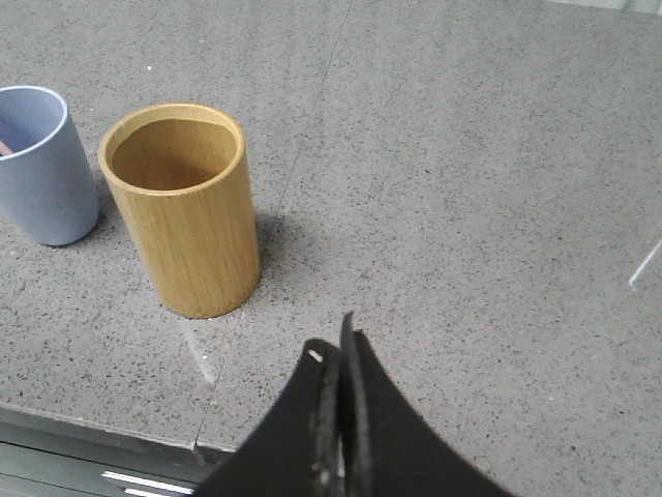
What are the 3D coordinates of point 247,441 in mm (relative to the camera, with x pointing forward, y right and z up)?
(75, -12, -30)

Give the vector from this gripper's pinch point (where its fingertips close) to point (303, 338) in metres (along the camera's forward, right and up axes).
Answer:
(0.247, -0.020, -0.040)

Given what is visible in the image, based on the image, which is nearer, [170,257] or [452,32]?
[170,257]

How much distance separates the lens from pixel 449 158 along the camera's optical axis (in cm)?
48.5

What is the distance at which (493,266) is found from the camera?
407 mm

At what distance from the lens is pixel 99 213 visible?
43.1 centimetres

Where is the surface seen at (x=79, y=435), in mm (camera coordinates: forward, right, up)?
(332, -161, -128)

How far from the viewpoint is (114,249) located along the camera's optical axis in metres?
0.408

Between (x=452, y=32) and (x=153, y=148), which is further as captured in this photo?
(x=452, y=32)

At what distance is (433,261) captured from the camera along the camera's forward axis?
16.11 inches

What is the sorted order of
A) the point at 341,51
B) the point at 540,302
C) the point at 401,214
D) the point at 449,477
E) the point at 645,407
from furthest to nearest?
the point at 341,51 → the point at 401,214 → the point at 540,302 → the point at 645,407 → the point at 449,477

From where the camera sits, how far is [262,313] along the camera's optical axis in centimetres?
37.5

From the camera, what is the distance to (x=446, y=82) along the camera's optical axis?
1.843 ft

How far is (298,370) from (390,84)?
0.505 meters

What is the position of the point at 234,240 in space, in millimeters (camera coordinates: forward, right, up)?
(322, -59, -3)

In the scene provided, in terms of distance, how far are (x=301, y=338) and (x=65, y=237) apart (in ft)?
0.660

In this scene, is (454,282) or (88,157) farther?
(88,157)

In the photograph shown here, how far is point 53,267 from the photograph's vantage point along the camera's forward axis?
0.396 meters

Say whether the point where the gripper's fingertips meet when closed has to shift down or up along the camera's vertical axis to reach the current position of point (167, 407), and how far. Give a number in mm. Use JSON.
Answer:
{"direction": "down", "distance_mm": 78}

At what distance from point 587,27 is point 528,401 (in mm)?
513

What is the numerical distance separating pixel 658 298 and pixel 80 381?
421 mm

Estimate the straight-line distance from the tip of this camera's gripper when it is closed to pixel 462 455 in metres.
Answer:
0.239

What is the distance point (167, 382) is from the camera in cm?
34.1

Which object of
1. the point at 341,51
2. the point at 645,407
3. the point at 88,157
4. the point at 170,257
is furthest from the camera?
the point at 341,51

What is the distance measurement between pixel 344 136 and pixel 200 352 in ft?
0.837

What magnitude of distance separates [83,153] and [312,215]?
18.2 cm

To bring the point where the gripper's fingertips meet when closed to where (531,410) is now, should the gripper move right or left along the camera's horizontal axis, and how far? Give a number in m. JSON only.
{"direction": "right", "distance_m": 0.130}
